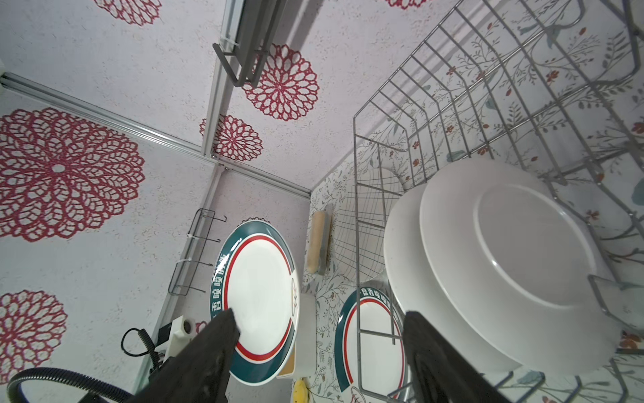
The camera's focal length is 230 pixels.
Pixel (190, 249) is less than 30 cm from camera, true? no
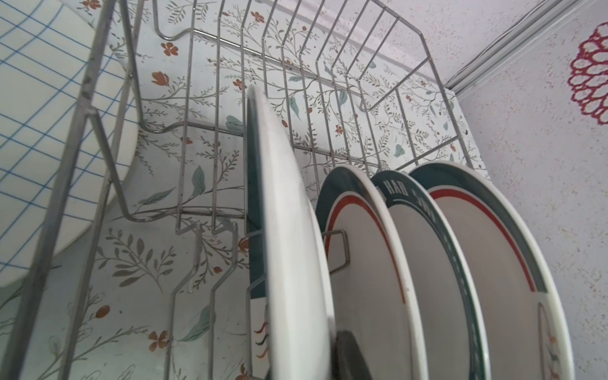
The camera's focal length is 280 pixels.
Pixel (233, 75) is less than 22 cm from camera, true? no
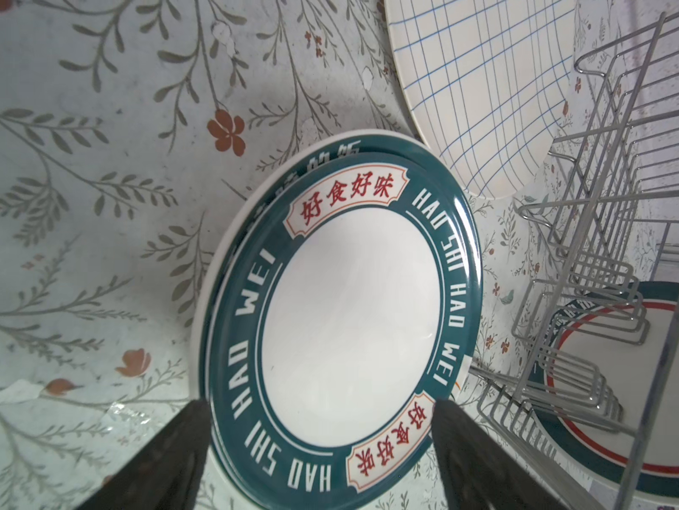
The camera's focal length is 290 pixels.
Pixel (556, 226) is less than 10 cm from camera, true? no
